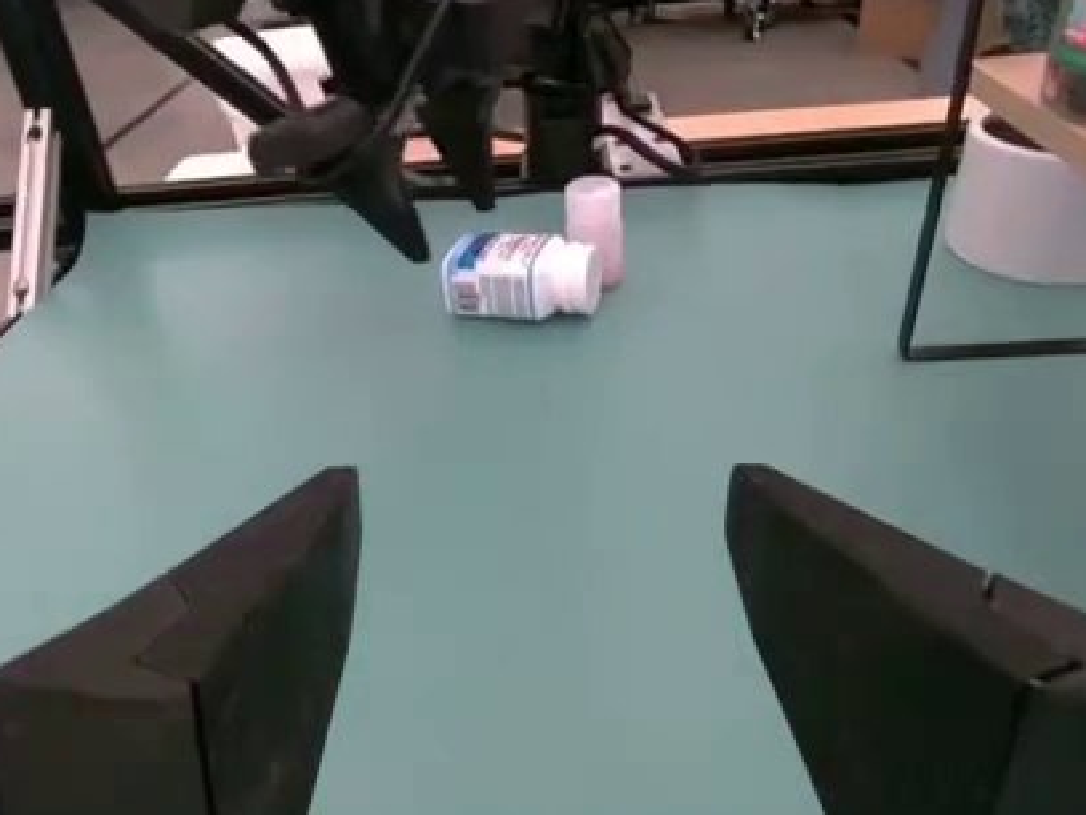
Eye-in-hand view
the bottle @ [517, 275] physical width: 5 cm
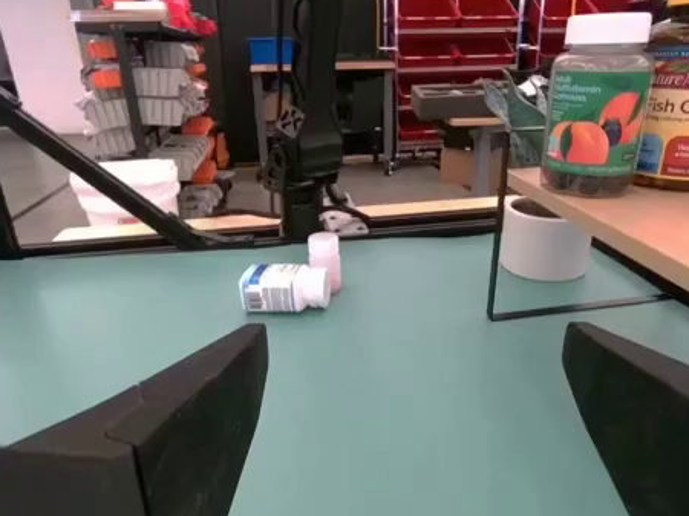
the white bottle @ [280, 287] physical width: 5 cm
